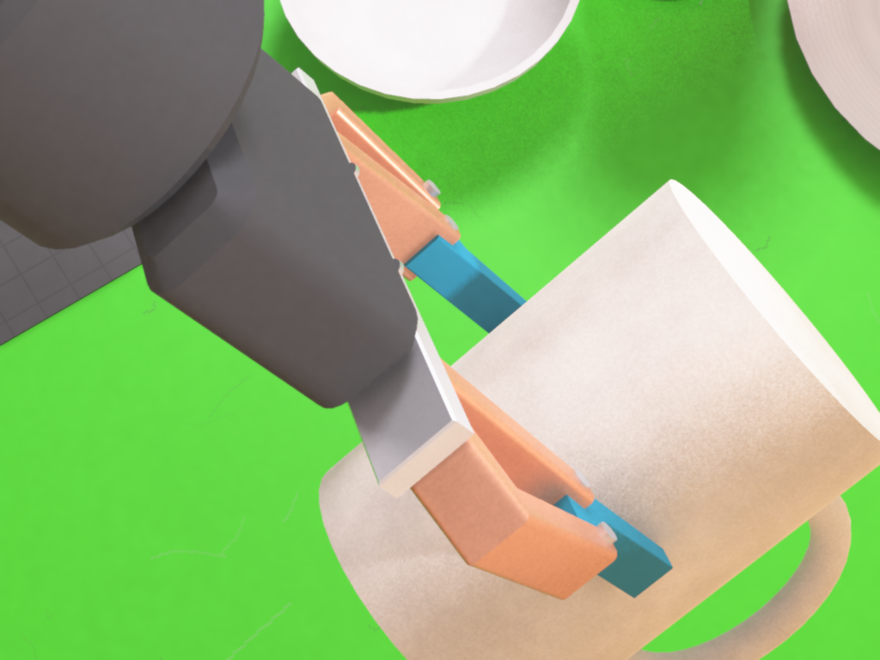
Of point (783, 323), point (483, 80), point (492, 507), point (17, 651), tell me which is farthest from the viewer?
point (483, 80)

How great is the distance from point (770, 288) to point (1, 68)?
0.679 ft

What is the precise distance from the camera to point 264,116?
1.085 feet

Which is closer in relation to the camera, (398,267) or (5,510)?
(398,267)

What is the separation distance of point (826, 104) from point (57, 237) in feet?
1.346

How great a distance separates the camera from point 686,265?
375 millimetres

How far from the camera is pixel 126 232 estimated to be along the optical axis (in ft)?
2.077

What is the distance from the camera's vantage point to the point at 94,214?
0.298 meters

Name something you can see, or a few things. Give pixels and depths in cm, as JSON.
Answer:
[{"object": "mug", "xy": [656, 442], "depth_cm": 37.4}]

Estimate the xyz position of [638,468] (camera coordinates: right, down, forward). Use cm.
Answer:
(4.2, 2.9, 37.5)

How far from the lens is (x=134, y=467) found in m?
0.604

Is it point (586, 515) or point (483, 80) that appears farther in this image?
point (483, 80)

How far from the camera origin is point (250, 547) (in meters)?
0.594

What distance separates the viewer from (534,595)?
1.263 ft

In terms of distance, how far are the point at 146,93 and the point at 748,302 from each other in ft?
0.462

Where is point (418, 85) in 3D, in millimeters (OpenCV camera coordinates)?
(-8, -89, 645)

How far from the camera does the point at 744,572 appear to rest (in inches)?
23.30

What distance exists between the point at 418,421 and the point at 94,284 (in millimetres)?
335
